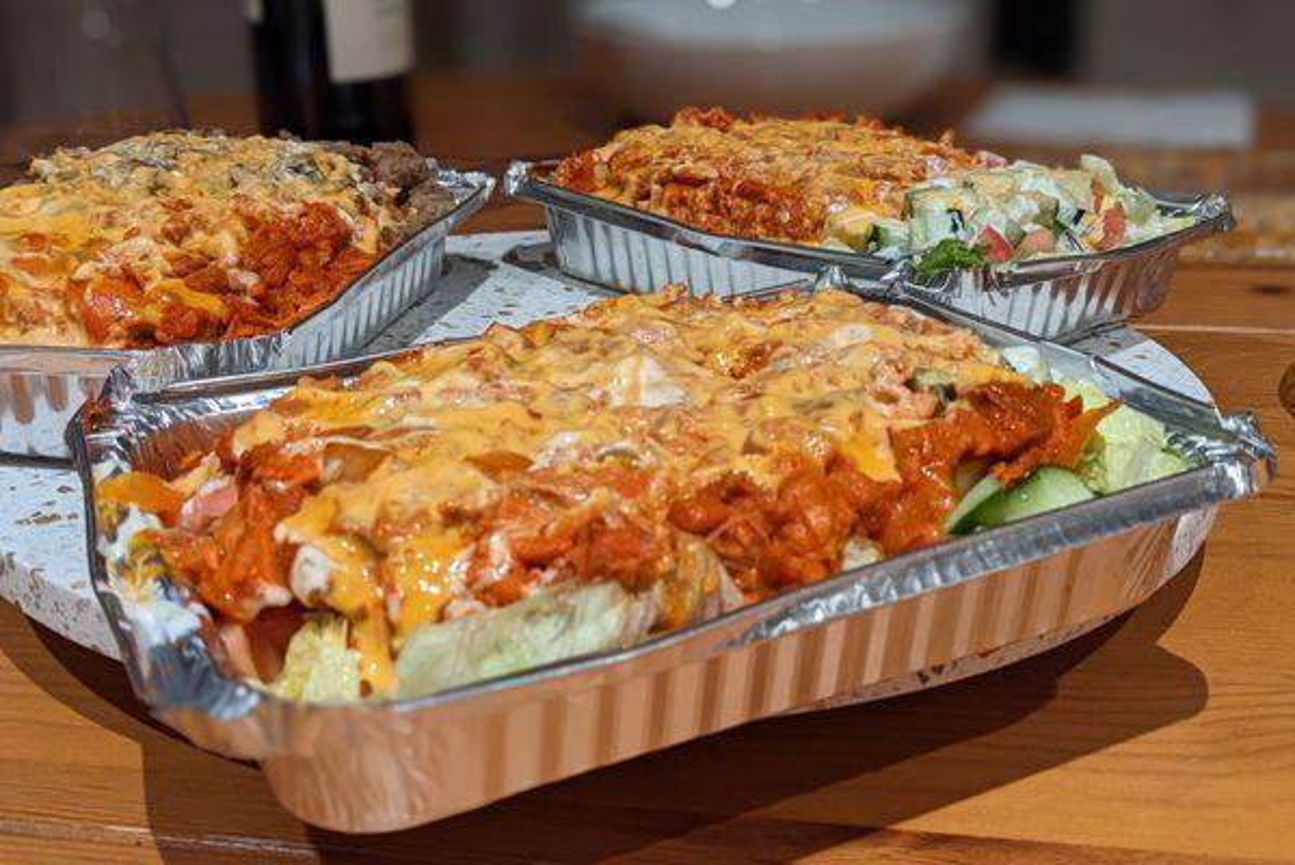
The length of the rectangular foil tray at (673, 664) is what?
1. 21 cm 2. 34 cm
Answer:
1. 21 cm
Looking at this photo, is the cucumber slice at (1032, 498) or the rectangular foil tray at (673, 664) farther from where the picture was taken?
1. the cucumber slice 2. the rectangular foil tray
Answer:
1. the cucumber slice
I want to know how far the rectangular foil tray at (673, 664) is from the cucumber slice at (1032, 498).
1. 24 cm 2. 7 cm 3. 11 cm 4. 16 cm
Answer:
3. 11 cm
